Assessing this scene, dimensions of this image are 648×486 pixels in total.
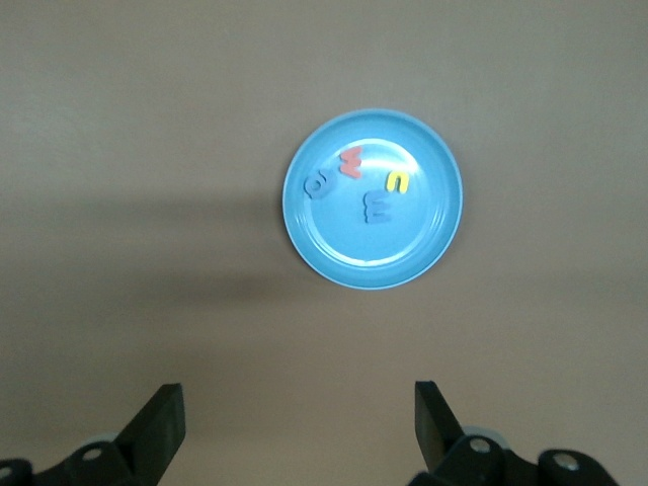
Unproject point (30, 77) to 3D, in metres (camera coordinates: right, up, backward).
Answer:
(-0.317, 0.179, -0.417)

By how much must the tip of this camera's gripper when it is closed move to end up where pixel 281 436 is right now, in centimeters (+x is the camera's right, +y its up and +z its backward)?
(-4.8, -19.4, -35.1)

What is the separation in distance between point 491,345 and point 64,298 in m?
0.53

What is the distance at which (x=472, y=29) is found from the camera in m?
0.41

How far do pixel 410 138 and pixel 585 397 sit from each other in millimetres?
409

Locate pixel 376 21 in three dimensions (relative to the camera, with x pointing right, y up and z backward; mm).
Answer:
(53, 235, -410)

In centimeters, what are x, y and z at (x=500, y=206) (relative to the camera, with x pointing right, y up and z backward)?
(20.2, 4.5, -45.2)

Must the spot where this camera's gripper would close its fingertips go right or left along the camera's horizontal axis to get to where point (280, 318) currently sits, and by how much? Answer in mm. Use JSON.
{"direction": "left", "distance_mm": 44}

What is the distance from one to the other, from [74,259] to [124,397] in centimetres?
18.7

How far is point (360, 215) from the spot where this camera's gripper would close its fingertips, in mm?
303

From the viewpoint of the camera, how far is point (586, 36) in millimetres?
414

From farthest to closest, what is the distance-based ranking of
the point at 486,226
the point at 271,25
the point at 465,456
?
the point at 486,226 → the point at 271,25 → the point at 465,456

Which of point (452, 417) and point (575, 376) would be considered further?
point (575, 376)

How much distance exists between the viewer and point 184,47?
1.353 feet

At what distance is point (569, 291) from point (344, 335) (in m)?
0.28

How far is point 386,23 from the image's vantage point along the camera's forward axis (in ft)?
1.35

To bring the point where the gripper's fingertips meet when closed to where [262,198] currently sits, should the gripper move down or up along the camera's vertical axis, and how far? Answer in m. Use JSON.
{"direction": "up", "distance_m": 0.112}

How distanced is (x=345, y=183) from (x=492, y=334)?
263 millimetres

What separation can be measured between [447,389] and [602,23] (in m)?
0.45

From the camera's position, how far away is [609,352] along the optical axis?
1.619 ft

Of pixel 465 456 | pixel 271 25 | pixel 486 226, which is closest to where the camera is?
pixel 465 456

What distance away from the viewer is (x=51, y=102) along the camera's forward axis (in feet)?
1.39

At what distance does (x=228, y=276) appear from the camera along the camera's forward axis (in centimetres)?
46.7

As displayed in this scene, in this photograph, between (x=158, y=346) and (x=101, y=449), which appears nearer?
(x=101, y=449)

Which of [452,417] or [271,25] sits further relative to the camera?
[271,25]

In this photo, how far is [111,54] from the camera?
413 millimetres

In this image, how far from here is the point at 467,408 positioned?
1.667 ft
